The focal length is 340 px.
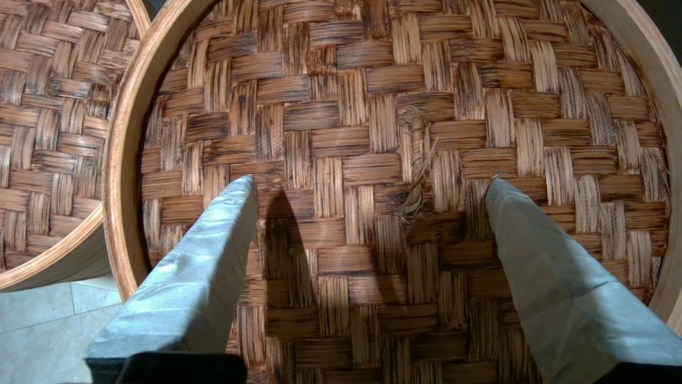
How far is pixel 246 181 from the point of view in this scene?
0.131 meters

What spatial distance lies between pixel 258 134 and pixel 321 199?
0.149 ft

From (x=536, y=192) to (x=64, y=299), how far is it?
148.5 cm

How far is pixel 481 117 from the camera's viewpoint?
0.533 ft

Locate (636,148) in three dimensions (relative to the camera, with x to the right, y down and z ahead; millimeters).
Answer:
(140, -21, 163)

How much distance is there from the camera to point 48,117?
228mm

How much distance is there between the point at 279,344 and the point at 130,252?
85mm

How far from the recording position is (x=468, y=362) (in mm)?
154

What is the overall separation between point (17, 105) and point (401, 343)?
285 millimetres

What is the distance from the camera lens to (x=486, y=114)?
163 millimetres

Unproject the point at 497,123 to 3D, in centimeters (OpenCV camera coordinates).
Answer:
(7.3, -3.3, 16.2)

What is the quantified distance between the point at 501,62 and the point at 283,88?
0.107 m

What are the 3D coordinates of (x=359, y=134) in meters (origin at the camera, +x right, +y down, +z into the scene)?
(0.008, -0.028, 0.165)

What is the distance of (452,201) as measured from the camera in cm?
15.9

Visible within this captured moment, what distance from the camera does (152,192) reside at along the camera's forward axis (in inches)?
6.95

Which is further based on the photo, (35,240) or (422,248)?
(35,240)

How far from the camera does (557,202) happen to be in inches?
6.31

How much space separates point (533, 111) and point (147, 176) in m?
0.194

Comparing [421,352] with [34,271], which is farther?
[34,271]

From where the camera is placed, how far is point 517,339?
15.3cm
